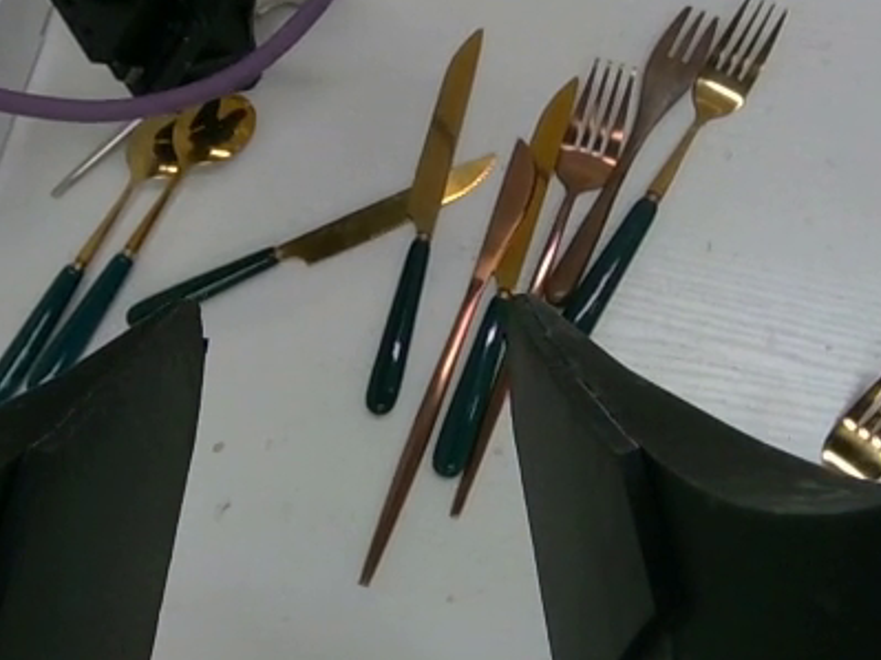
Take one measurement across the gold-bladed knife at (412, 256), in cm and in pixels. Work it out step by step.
Actual span: about 18.9 cm
Opposite edges: (375, 411), (464, 42)
Span in the image = sqrt((464 - 375)^2 + (411 - 42)^2) = 380 px
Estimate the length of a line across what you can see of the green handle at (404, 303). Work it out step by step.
Actual span: about 8.5 cm
Opposite edges: (377, 414), (422, 234)
Span in the image = sqrt((422 - 377)^2 + (414 - 234)^2) = 186 px
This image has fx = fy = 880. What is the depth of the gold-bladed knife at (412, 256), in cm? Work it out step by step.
Distance from the camera = focal length * actual span / span in the image = 880 * 18.9 / 380 = 43.8 cm
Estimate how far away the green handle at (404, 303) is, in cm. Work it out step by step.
Distance from the camera = focal length * actual span / span in the image = 880 * 8.5 / 186 = 40.2 cm
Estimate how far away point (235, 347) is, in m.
0.42
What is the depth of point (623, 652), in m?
0.08
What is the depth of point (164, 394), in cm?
12.3
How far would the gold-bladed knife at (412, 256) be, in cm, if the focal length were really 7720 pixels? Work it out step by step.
Distance from the camera = focal length * actual span / span in the image = 7720 * 18.9 / 380 = 384.0 cm
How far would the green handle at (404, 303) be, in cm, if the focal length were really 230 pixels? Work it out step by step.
Distance from the camera = focal length * actual span / span in the image = 230 * 8.5 / 186 = 10.5 cm
